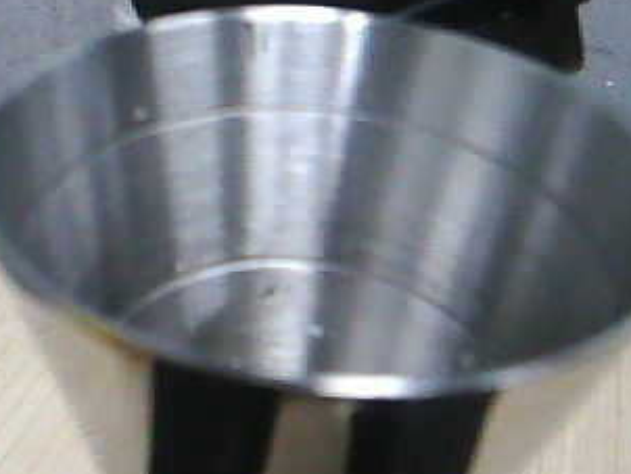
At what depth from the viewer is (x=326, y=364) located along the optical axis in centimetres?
10.4

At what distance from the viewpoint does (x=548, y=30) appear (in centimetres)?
17.2

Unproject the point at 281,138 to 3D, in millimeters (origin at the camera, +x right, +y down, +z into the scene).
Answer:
(-3, -9, 94)

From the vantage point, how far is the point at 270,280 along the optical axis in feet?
0.328

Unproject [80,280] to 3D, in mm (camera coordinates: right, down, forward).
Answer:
(-19, 4, 84)

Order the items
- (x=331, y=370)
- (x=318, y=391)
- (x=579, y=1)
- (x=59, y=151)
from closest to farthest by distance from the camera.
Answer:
(x=318, y=391) < (x=59, y=151) < (x=331, y=370) < (x=579, y=1)

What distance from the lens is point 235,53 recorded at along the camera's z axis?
8.8cm

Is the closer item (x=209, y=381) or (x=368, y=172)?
(x=209, y=381)

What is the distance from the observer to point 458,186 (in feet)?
0.307

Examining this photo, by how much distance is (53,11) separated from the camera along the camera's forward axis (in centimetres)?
46.5

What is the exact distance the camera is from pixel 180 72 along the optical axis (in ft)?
0.285

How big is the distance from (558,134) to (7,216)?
0.146 feet

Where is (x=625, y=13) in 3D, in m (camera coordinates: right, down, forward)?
(0.152, -0.109, 0.517)

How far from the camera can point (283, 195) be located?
0.097 meters

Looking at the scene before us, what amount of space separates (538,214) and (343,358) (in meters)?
0.026

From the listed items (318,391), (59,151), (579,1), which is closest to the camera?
(318,391)

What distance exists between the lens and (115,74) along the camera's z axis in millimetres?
83

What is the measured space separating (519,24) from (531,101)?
3.55 inches

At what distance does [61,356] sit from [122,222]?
2.9 centimetres

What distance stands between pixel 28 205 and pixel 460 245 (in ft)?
0.133

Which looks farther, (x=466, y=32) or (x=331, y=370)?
(x=466, y=32)
